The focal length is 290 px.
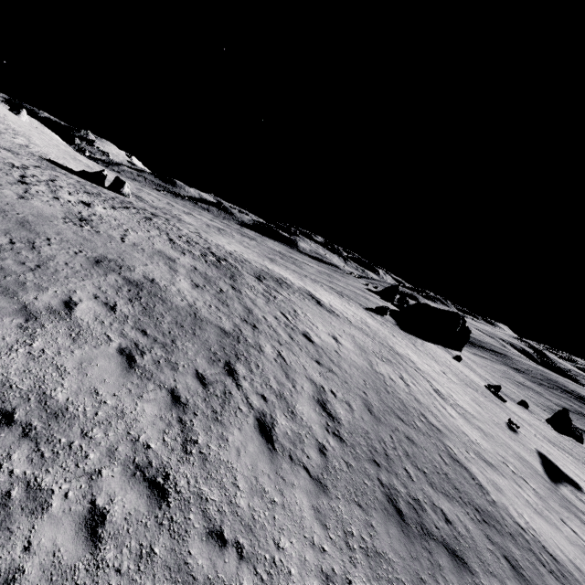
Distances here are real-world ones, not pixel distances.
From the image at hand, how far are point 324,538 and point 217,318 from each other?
26.6 feet

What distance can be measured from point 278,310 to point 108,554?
1364 centimetres

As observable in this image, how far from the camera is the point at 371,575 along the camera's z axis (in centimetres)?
614

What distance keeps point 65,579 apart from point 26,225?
12.2m

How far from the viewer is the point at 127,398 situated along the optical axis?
21.4ft

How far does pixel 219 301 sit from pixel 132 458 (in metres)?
9.10

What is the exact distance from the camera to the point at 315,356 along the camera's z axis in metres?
14.0

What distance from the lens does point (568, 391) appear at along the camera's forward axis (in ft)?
259

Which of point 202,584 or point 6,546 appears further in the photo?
point 202,584

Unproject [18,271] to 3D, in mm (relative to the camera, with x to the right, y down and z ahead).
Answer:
(-7787, -611, 8320)

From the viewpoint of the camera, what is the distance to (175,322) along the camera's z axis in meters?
10.2

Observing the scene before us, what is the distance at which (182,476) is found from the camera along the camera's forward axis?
18.6ft

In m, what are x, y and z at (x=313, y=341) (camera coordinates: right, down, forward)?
(1.15, 2.61, 15.63)

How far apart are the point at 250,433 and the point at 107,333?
15.6 feet

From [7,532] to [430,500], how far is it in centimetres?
1010

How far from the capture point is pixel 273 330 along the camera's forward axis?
14.1m

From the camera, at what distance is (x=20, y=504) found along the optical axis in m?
4.12

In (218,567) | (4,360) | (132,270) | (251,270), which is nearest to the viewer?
(218,567)

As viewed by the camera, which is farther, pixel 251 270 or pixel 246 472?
pixel 251 270

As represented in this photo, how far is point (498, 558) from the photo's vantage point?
27.3 feet

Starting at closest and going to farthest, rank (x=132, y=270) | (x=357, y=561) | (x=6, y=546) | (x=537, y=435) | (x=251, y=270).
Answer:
(x=6, y=546)
(x=357, y=561)
(x=132, y=270)
(x=251, y=270)
(x=537, y=435)

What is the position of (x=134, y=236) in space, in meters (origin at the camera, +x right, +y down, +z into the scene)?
(-9.39, -3.35, 17.42)
